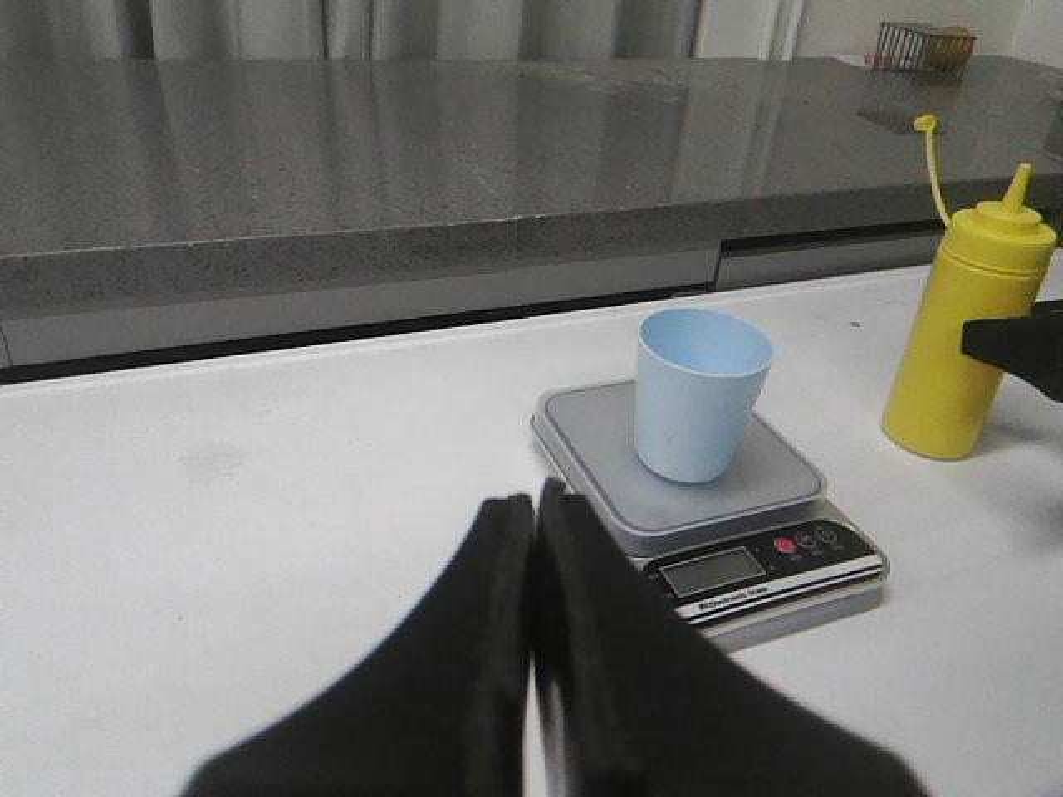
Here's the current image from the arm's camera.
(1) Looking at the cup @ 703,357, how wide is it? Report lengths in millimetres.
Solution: 64 mm.
